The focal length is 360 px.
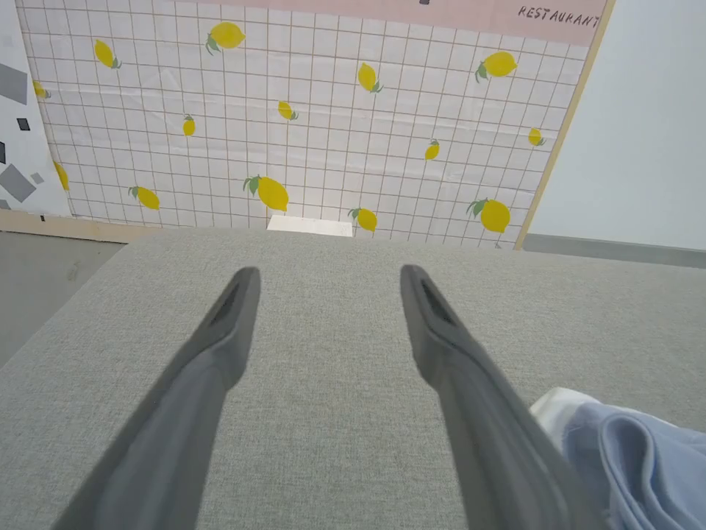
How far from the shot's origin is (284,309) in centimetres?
30.2

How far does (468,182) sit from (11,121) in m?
1.09

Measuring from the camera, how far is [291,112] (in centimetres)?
77.6

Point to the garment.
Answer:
(668, 470)

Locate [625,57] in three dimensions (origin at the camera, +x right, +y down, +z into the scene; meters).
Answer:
(0.661, -0.506, 0.901)

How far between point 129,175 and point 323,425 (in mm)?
871

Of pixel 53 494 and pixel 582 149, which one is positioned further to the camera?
pixel 582 149

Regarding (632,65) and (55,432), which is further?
(632,65)

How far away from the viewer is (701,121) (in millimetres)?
995

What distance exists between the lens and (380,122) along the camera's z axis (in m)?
0.80

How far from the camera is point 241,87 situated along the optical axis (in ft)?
2.43

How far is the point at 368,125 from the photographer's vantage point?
2.624 feet

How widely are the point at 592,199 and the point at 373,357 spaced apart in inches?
43.39

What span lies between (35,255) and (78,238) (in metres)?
0.11

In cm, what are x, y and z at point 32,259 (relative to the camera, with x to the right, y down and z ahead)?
(-82.2, -1.3, 83.2)

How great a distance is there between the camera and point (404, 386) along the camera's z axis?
0.25 meters

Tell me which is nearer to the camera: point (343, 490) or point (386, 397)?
point (343, 490)

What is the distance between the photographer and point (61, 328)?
0.27 metres
